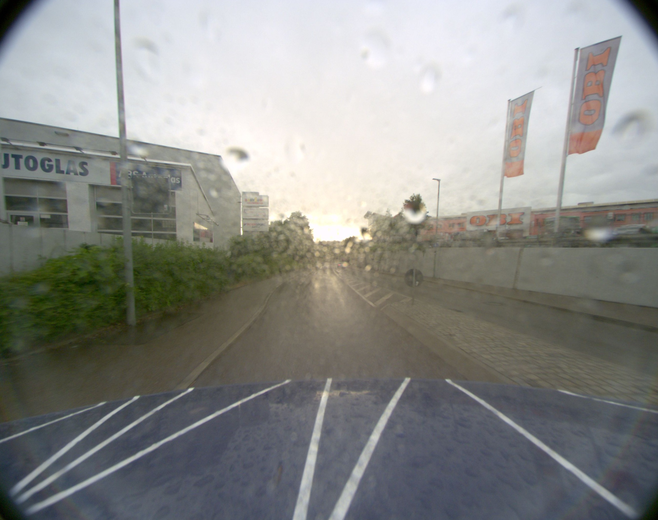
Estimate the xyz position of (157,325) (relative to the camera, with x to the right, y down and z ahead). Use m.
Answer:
(-4.48, 1.61, 5.98)

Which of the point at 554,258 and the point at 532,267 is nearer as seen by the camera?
the point at 554,258

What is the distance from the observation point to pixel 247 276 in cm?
1528

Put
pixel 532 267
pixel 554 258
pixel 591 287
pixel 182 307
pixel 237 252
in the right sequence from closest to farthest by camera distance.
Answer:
pixel 182 307
pixel 591 287
pixel 554 258
pixel 532 267
pixel 237 252

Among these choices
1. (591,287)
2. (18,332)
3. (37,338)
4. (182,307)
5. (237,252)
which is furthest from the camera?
(237,252)

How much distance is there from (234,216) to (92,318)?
3341cm

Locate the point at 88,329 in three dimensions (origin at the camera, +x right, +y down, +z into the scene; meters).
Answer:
(-4.54, 1.25, 4.34)

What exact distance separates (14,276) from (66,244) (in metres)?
1.18

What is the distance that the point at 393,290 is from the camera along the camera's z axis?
13.1 m

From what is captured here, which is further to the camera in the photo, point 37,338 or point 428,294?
point 428,294

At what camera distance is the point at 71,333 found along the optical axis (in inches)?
155

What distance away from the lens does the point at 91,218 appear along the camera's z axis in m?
10.2

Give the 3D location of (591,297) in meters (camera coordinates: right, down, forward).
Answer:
(9.83, 1.33, 8.69)

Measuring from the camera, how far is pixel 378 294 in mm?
11903

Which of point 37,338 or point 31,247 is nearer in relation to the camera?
point 37,338

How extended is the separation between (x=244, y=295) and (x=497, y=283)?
13.6 m

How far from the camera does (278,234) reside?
134 ft

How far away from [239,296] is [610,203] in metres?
72.4

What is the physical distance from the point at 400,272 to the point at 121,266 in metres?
25.0

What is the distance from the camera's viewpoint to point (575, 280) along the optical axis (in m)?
9.29

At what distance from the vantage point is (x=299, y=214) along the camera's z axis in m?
60.7

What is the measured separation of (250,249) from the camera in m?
21.8

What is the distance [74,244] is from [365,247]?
50076 millimetres
